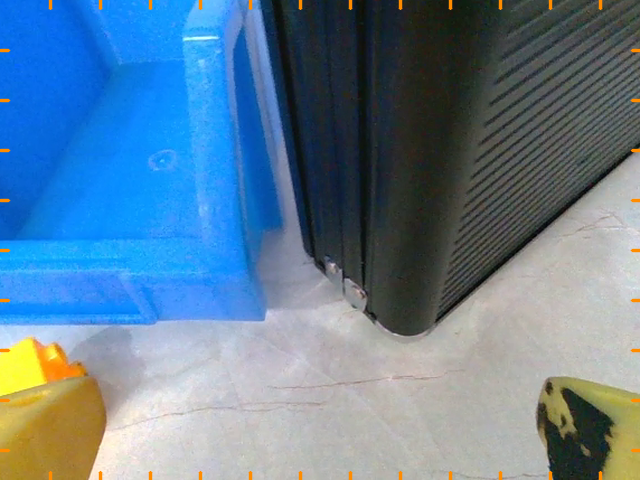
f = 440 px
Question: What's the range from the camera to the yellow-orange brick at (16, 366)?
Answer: Maybe 14.6 cm.

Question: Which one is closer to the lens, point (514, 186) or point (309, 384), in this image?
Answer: Pretty sure it's point (514, 186).

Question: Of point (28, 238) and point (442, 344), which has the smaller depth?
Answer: Point (442, 344) is closer to the camera.

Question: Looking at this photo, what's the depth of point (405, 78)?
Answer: It's roughly 8.0 cm from the lens.

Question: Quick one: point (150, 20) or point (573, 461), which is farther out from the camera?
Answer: Point (150, 20), it's more distant.

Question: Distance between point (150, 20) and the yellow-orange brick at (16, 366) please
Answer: Around 24.0 cm, point to point.

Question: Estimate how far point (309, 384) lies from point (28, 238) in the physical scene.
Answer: About 16.8 cm.

